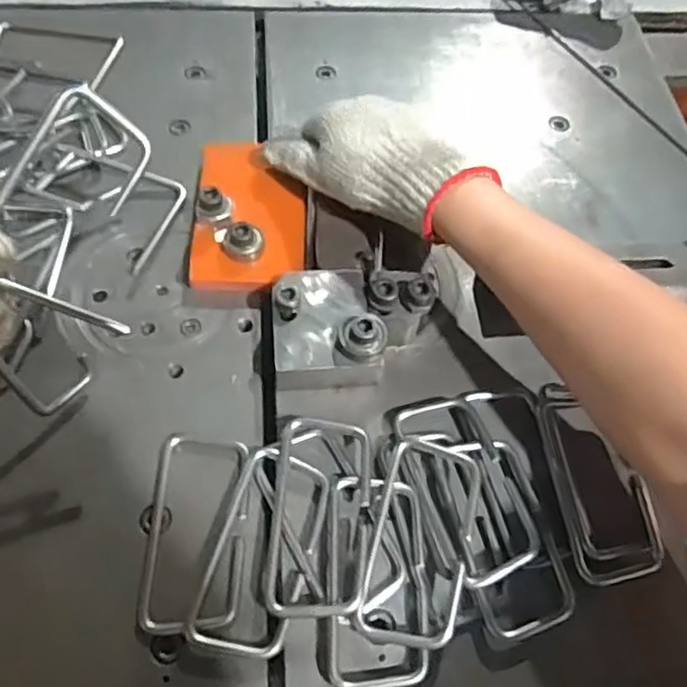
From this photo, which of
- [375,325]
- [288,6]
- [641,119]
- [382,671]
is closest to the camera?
[382,671]

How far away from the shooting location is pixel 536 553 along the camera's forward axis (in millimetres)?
345

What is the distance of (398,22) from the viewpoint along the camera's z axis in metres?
0.577

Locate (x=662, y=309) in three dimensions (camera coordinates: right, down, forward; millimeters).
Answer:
(151, -16, 300)

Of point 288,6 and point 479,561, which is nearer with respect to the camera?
point 479,561

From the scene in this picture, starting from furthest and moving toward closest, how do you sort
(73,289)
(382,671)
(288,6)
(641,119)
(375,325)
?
(288,6)
(641,119)
(73,289)
(375,325)
(382,671)

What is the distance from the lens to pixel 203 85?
524mm

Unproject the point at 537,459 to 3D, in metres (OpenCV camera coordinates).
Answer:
(0.116, 0.069, 0.383)

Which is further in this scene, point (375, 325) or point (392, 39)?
point (392, 39)

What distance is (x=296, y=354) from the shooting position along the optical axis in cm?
38.3

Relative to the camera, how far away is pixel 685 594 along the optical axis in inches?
13.89

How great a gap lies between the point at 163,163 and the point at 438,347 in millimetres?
245

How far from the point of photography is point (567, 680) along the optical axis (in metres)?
0.335

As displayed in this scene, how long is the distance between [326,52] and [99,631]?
0.470 metres

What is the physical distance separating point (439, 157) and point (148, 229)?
0.210 meters

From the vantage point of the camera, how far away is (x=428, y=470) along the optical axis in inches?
15.05

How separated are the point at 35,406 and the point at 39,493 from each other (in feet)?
0.160

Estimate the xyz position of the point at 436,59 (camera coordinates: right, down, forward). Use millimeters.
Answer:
(84, -255, 566)

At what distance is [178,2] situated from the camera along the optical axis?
1.899ft

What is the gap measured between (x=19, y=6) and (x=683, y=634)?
27.10 inches

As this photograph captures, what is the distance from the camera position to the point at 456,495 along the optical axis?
37.4 centimetres

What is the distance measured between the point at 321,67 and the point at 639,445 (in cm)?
40.3
